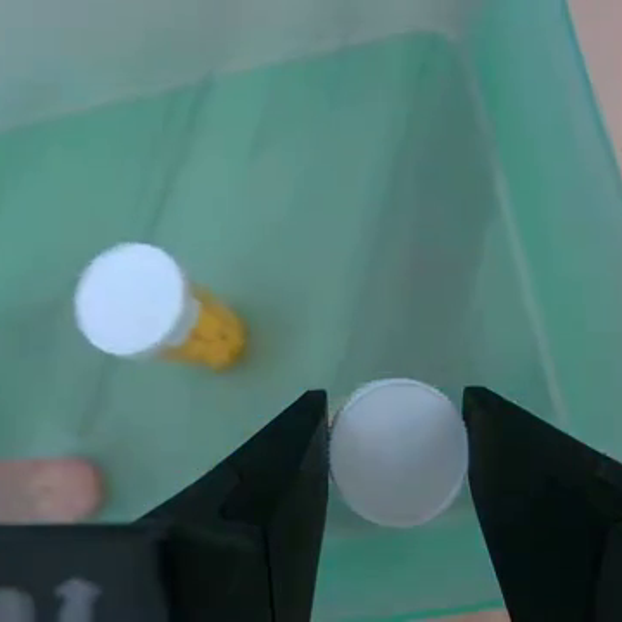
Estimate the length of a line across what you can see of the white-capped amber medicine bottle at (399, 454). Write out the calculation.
Real span ≈ 2.6 cm
Edges: (399, 379), (399, 527)
Span in the image = 527 - 379 = 148 px
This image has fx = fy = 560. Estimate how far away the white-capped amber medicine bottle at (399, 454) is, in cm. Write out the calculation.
Depth = focal length × real span / span in the image = 560 × 2.6 / 148 = 9.8 cm
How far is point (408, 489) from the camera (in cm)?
9.6
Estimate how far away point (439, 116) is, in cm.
19.5
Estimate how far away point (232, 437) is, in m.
0.18
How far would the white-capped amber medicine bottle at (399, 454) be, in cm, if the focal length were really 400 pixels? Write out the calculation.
Depth = focal length × real span / span in the image = 400 × 2.6 / 148 = 7.0 cm
